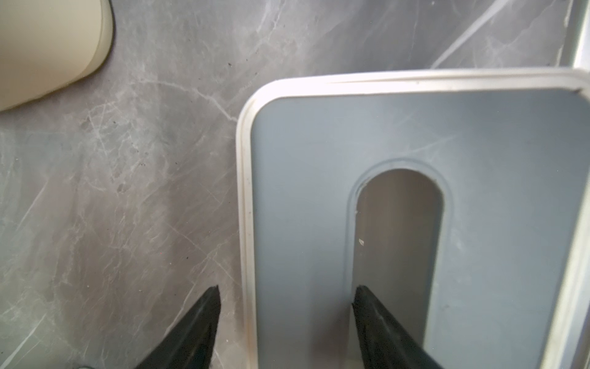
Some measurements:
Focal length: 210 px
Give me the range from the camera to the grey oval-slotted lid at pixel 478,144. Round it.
0.07 meters
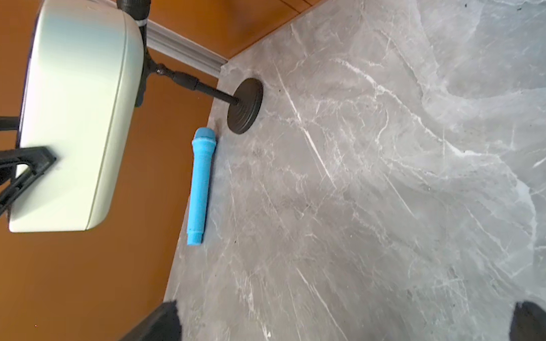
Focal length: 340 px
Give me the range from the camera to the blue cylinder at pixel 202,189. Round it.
0.77 meters
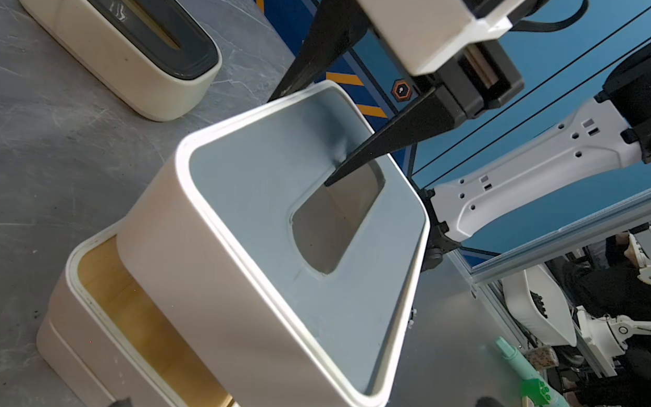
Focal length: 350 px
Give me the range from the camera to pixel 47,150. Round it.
0.30 meters
